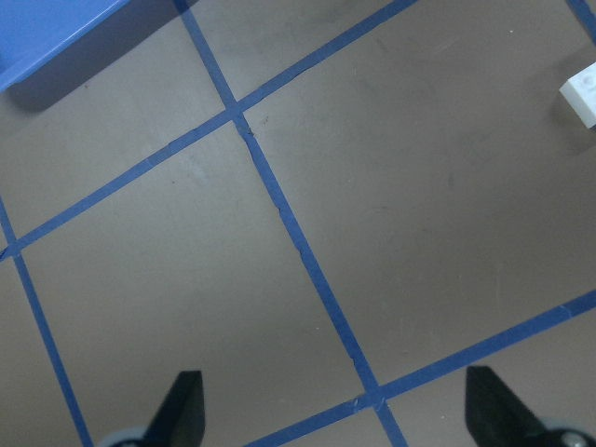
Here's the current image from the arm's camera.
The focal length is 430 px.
How far off is the surface at <578, 258> from whoever took this picture?
A. 12.9 cm
B. 27.6 cm
Answer:
B.
Is the surface at <277, 363> farther from the camera than the surface at <88, 81>?
A. Yes
B. No
Answer:
B.
Which object has the greater depth, the surface at <100, 388> or the surface at <521, 20>?
A. the surface at <521, 20>
B. the surface at <100, 388>
Answer:
B.
